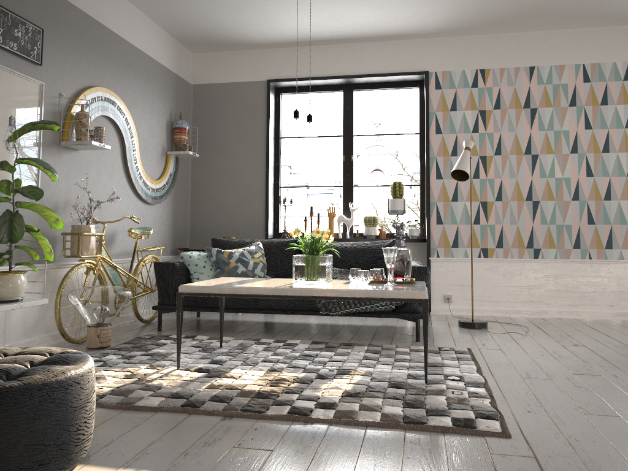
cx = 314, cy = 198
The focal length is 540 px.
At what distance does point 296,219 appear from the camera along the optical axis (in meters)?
37.9

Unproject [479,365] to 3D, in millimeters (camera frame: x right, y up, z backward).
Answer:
(1021, -1031, -3353)

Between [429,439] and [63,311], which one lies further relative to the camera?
[63,311]

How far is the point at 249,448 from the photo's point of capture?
2.04m

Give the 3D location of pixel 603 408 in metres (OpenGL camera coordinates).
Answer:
(1.37, -0.99, -2.56)

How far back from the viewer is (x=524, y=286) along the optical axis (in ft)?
18.4

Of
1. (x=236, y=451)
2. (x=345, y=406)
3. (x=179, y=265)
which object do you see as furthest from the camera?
(x=179, y=265)

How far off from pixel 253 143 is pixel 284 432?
441 cm

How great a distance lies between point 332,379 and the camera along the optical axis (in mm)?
2958

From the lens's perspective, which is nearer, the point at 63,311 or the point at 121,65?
the point at 63,311

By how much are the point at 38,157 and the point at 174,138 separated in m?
2.13

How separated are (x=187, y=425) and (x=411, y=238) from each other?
12.9 ft

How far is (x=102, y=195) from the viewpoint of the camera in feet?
15.3

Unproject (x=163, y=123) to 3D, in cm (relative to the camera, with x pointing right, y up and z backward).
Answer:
(-160, 80, -577)

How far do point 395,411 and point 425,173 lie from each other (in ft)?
13.0

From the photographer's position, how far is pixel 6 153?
11.7 feet

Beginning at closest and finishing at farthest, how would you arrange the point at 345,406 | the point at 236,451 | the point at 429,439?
the point at 236,451 → the point at 429,439 → the point at 345,406

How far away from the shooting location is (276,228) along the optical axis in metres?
6.36

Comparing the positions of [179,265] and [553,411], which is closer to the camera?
[553,411]

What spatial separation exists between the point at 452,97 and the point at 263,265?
2.78m

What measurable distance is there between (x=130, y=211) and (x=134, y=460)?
3.46 m

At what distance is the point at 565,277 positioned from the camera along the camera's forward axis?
5.53m

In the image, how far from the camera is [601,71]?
5611 millimetres
